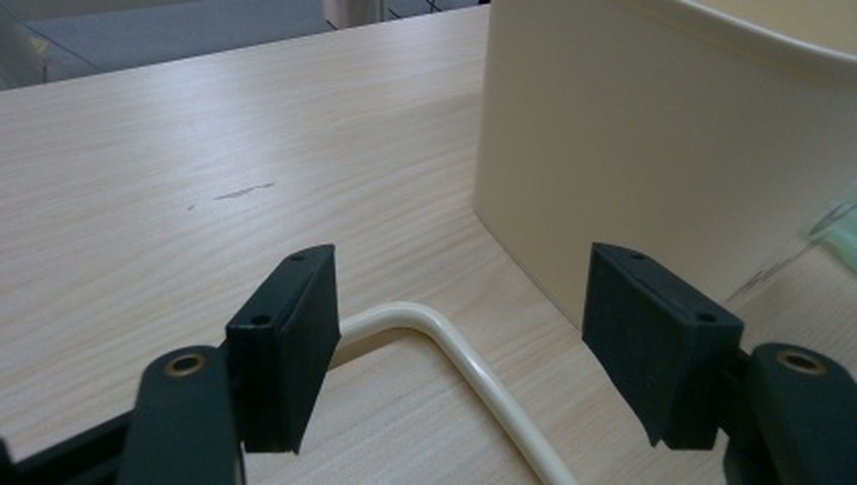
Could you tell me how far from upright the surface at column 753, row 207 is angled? ~1 deg
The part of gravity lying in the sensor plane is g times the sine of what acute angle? ~43 deg
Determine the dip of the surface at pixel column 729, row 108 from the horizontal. ~83 deg
